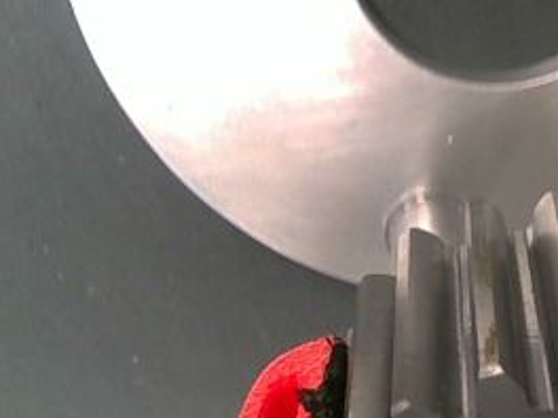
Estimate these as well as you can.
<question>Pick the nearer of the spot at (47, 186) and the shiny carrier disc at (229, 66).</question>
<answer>the shiny carrier disc at (229, 66)</answer>
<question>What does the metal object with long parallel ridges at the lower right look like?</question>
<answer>It looks like a metal gear or splined part with long teeth.</answer>
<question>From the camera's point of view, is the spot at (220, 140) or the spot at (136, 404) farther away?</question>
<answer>the spot at (136, 404)</answer>
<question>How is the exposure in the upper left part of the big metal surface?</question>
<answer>Overexposed, with bright white glare</answer>
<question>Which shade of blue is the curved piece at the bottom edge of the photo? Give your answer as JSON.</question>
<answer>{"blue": false, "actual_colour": "bright red"}</answer>
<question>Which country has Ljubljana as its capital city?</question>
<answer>Slovenia</answer>
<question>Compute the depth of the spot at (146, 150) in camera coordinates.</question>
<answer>6.0 inches</answer>
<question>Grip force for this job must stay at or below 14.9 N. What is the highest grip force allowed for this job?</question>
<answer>The highest grip force allowed is 14.9 N.</answer>
